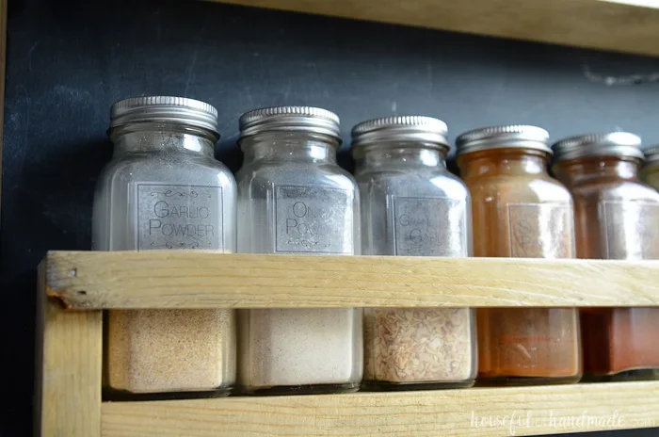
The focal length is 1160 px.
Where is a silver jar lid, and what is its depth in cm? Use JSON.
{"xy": [165, 112], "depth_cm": 47.2}
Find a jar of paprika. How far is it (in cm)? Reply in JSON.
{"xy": [524, 234], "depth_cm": 49.9}
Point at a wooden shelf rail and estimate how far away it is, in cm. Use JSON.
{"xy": [335, 279], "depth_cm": 44.2}
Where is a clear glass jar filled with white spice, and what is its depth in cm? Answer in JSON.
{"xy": [166, 218], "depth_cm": 45.5}
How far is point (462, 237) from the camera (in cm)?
49.3
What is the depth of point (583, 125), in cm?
59.1
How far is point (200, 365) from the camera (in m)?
0.442
